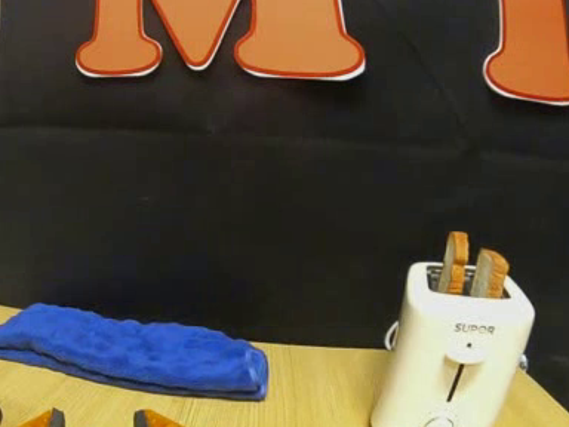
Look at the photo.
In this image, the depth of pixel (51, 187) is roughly 62 cm.
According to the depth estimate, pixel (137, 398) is 46 cm from the camera.
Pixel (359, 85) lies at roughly 55 cm from the camera.
